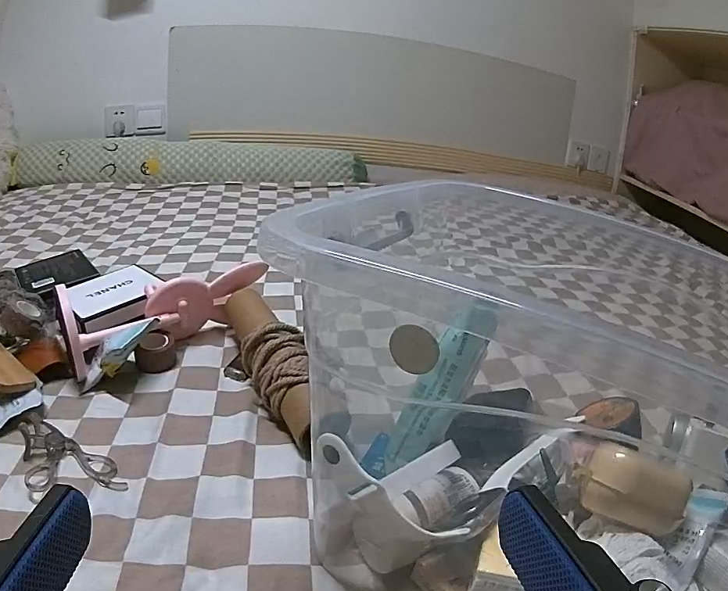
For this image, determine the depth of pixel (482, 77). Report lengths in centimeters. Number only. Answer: 125.0
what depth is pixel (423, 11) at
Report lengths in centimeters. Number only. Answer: 114.4
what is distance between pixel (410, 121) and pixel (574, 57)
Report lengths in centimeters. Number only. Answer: 58.4
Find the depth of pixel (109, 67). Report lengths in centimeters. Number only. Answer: 104.5
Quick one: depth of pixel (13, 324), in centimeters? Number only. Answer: 39.1
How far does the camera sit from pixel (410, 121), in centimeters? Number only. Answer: 127.3
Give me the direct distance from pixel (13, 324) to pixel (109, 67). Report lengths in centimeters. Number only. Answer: 96.4
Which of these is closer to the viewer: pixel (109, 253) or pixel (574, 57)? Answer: pixel (109, 253)
